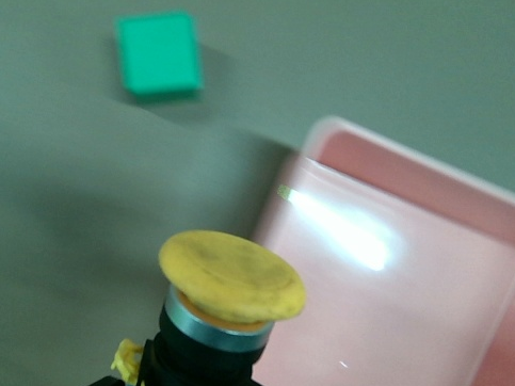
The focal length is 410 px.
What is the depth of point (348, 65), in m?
0.330
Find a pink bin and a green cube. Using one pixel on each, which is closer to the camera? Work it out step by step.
Pink bin: pixel (419, 259), depth: about 34.2 cm
Green cube: pixel (158, 44), depth: about 27.8 cm
Depths: 27.8 < 34.2
Closer: green cube
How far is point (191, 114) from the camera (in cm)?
33.0
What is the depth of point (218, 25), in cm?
32.5
